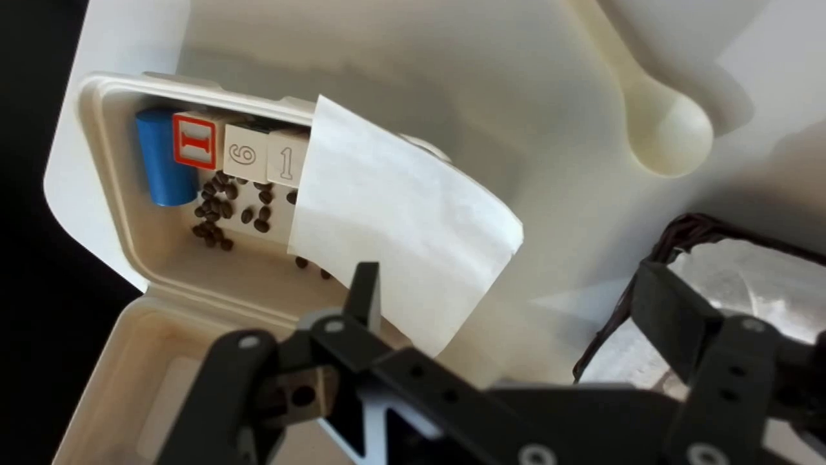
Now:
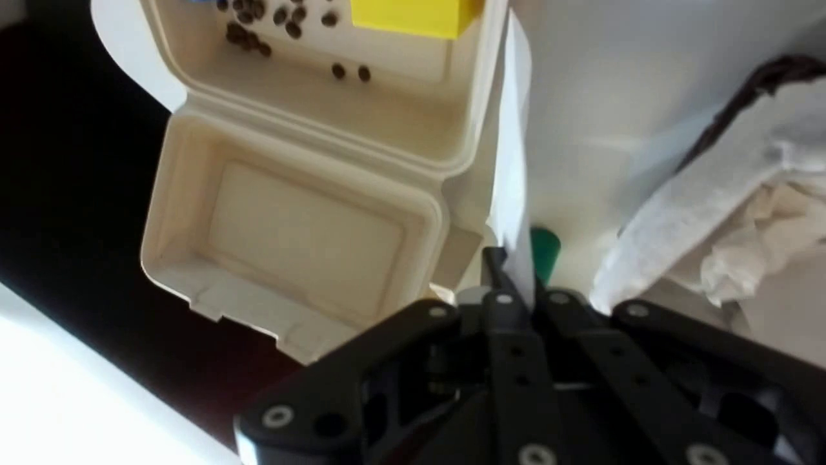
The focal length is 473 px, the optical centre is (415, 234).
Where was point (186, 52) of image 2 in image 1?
[148, 248]
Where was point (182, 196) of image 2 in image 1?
[128, 391]
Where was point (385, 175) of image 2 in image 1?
hidden
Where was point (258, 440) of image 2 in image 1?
on the gripper
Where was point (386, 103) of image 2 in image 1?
hidden
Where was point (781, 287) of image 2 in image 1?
hidden
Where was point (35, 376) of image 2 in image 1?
out of view
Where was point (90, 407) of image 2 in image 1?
out of view
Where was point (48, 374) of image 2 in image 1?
out of view
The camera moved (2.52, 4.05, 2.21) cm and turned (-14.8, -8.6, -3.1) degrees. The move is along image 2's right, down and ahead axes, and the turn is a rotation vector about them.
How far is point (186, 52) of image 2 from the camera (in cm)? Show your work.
In image 1: (148, 248)
Lens distortion: small
Corrected for the turn = (148, 248) rotated by (14.8, 8.6, 3.1) degrees = (232, 115)
Shift in y = 115 - 52 = 63 px
Pixels from centre = 115 - 234 = -119 px
Depth = (focal length * move down - pixels from centre * move ahead) / shift = (473 * 4.05 - (-119) * 2.21) / 63 = (1915.65 - (-262.99)) / 63 = 2178.64 / 63 = 34.6 cm
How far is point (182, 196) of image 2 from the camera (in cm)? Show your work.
In image 1: (128, 391)
Lens distortion: small
Corrected for the turn = (128, 391) rotated by (14.8, 8.6, 3.1) degrees = (224, 245)
Shift in y = 245 - 196 = 49 px
Pixels from centre = 245 - 234 = 11 px
Depth = (focal length * move down - pixels from centre * move ahead) / shift = (473 * 4.05 - 11 * 2.21) / 49 = (1915.65 - 24.31) / 49 = 1891.34 / 49 = 38.6 cm
